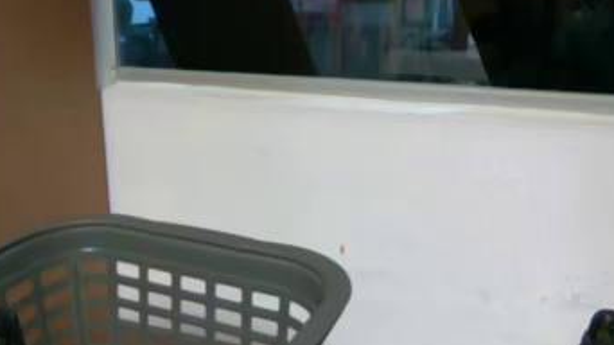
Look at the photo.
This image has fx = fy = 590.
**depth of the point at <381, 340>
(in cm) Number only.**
75.7

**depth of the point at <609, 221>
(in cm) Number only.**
63.2

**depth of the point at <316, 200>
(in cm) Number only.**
73.2

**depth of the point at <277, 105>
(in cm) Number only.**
71.5

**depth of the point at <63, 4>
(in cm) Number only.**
69.7

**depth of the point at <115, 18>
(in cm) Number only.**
77.9

